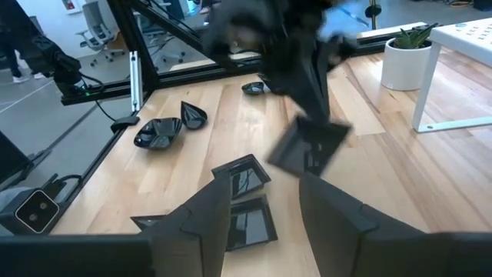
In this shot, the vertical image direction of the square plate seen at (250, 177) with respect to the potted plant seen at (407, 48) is down.
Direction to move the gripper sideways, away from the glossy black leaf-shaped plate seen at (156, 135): right.
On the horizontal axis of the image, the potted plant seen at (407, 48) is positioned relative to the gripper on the right.
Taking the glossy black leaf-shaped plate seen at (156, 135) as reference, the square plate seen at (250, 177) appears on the right side in the photo.
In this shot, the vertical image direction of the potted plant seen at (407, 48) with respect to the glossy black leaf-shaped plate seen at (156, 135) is up.
